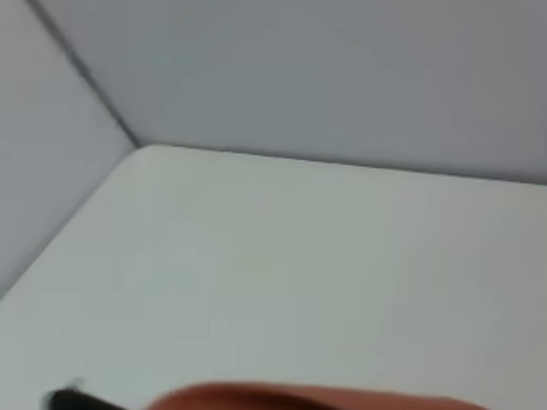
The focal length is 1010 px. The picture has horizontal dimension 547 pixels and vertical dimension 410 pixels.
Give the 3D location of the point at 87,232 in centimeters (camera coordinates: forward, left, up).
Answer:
(67.9, 12.6, -1.8)

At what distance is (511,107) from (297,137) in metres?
0.158

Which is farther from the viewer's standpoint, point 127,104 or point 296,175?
point 127,104

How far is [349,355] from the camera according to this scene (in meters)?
0.469

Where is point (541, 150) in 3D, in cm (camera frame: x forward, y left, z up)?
(47.7, -12.1, 2.4)

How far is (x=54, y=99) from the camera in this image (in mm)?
699

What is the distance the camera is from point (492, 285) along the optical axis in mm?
457

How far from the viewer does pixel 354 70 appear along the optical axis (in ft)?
1.686

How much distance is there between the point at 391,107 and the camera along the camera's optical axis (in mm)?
519

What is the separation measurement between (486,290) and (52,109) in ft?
1.190

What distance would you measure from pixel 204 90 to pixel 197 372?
7.37 inches

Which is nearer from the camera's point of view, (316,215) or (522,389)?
(522,389)

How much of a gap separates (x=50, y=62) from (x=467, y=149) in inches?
12.45

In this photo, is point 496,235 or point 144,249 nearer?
point 496,235

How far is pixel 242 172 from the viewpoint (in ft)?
2.076

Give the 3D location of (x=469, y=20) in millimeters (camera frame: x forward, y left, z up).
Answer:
(438, -81, 76)

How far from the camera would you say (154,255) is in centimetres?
61.6

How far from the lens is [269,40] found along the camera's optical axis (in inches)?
21.15

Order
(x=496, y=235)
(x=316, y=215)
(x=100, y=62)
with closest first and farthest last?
(x=496, y=235)
(x=316, y=215)
(x=100, y=62)

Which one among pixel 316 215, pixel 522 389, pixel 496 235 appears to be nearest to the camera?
pixel 522 389

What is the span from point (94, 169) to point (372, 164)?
0.247 metres

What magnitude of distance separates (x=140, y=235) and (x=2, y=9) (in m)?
0.177

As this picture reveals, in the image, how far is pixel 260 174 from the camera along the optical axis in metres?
0.623
